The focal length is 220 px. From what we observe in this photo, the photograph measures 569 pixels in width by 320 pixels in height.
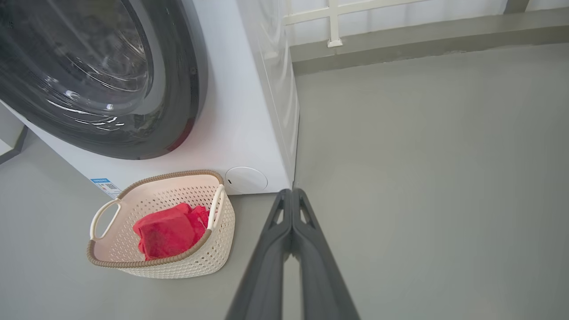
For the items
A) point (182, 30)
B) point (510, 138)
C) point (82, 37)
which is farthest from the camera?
point (510, 138)

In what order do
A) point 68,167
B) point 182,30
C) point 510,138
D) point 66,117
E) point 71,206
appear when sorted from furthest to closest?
point 68,167 → point 71,206 → point 510,138 → point 66,117 → point 182,30

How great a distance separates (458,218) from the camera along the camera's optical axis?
39.8 cm

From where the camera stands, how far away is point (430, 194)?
448 mm

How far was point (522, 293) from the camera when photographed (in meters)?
0.293

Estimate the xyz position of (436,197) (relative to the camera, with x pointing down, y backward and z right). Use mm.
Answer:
(79, -439, 310)

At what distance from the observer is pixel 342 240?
0.420 m

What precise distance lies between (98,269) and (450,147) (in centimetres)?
90.6

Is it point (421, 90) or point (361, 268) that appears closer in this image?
point (361, 268)

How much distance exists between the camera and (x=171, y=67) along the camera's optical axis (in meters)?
0.302

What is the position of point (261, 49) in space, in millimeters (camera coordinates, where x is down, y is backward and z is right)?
(-181, -356, -38)

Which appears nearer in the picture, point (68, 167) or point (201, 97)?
point (201, 97)

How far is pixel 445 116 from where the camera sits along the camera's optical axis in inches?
24.14

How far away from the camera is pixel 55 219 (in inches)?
26.67

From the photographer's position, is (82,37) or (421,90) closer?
(82,37)

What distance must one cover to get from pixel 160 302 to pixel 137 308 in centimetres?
5.0

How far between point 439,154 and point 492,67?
0.539 meters

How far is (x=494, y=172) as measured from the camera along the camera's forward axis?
0.448m

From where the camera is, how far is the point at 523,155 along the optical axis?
45.7 centimetres

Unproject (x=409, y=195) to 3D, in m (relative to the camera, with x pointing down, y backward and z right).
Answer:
(0.077, -0.458, 0.265)

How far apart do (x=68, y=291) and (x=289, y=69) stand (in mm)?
779

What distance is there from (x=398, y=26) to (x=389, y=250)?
1.073 metres

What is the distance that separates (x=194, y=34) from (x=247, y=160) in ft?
0.812
